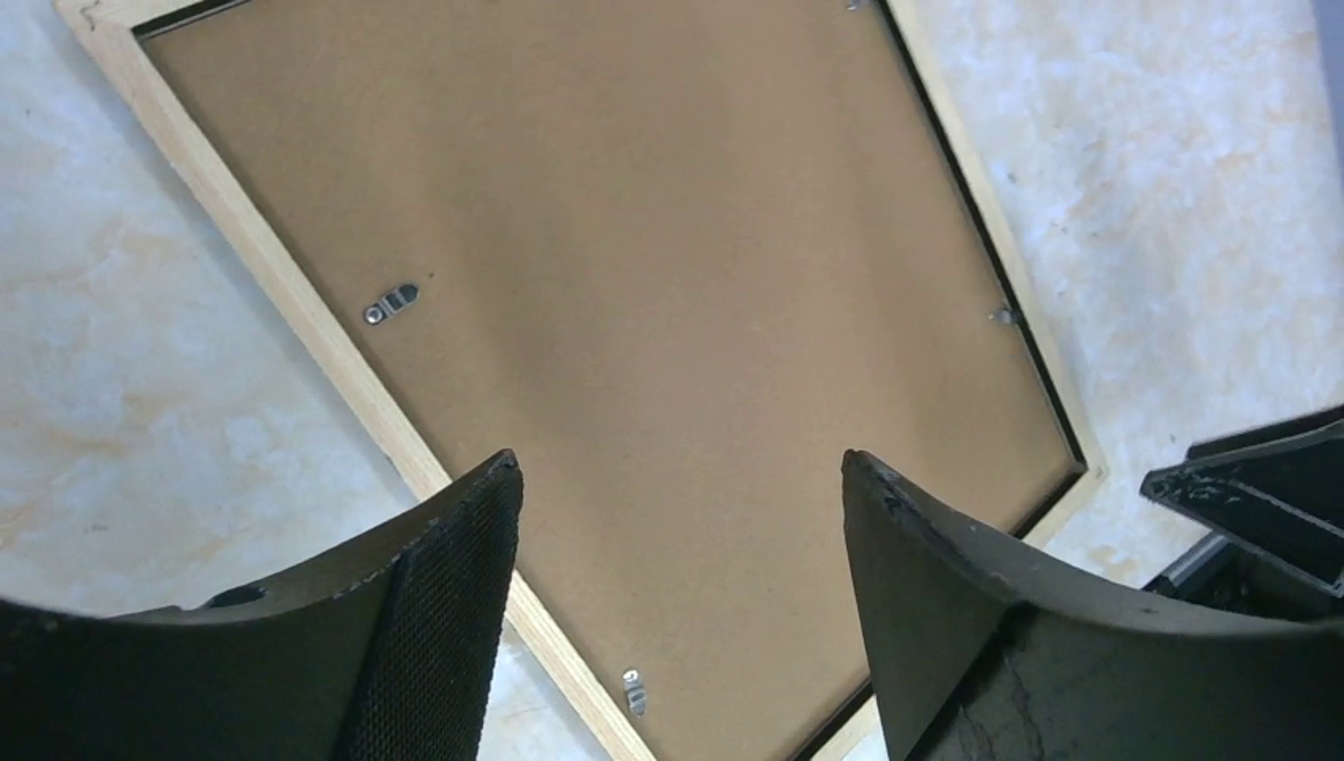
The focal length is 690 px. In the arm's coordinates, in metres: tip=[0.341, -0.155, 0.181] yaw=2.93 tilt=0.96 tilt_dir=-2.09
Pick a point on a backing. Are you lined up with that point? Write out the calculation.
Backing: at (634, 238)
Where the gripper would land if lowered straight down: (534, 433)
Gap right in the image ≈ 0.045 m
Gap up in the image ≈ 0.089 m
Image right, in the arm's axes = (cos(yaw), sin(yaw)) = (cos(2.93), sin(2.93)) = (-0.978, 0.210)
Image up, in the arm's axes = (-sin(yaw), cos(yaw)) = (-0.210, -0.978)
Move = gap right · image right + gap up · image up = 0.045 · (-0.978, 0.210) + 0.089 · (-0.210, -0.978) = (-0.063, -0.078) m
New position = tip + move = (0.341, -0.155) + (-0.063, -0.078) = (0.278, -0.233) m
Distance to move = √((-0.063)² + (-0.078)²) = 0.100 m
Lined up (within 0.02 m)? 0.100 ≥ 0.02, so no
